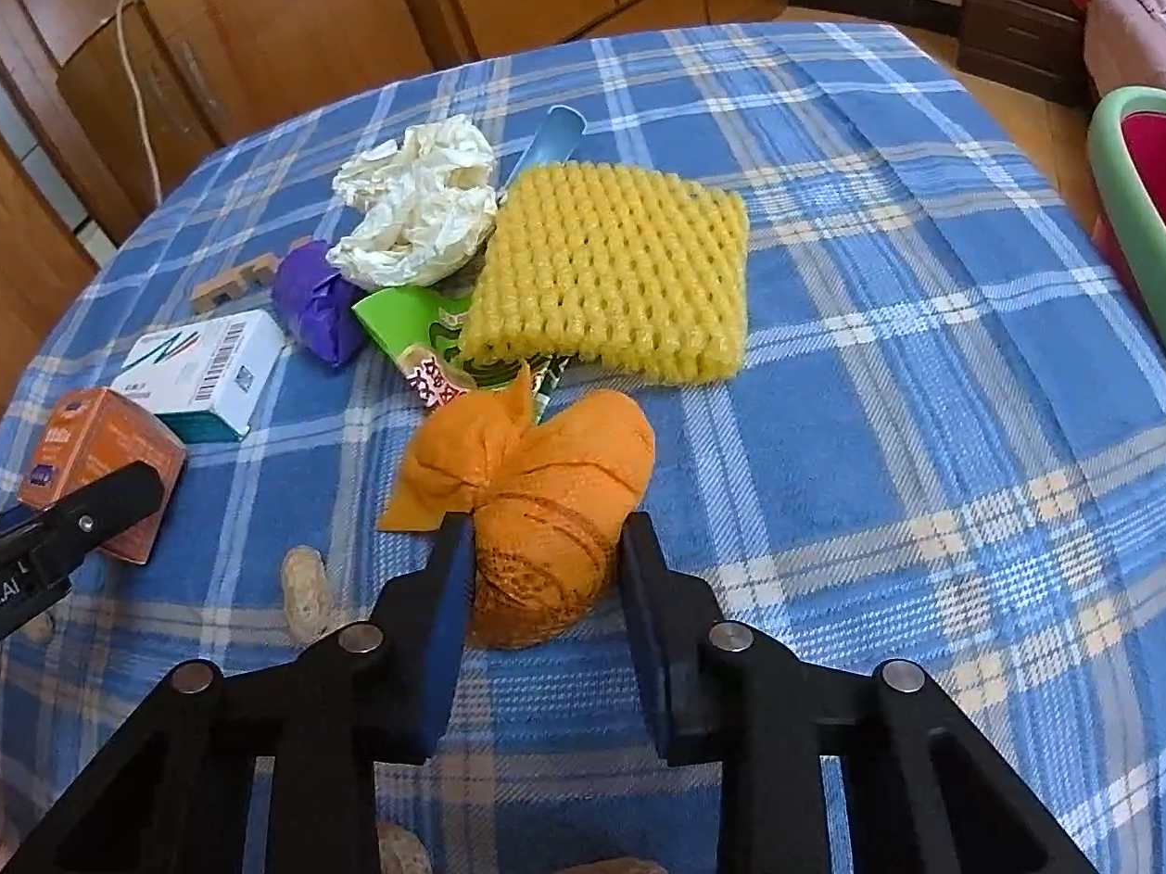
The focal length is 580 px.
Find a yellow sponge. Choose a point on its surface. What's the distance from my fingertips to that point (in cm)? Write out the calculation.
Where the fingertips would meet: at (556, 539), depth ≈ 12.9 cm
Yellow sponge: at (618, 267), depth ≈ 15.6 cm
Forward = object depth - fingertip depth = 15.6 - 12.9 = 2.7 cm
Right of the fingertips ≈ 1.7 cm
Down from the fingertips ≈ -6.8 cm
Straight-line distance = √(forward² + right² + down²) = √(2.7² + 1.7² + (-6.8)²) = 7.5 cm
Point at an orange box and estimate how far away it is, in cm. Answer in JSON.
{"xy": [98, 431], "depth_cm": 14.3}
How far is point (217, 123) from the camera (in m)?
0.667
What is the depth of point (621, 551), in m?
0.110
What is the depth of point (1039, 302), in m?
0.133
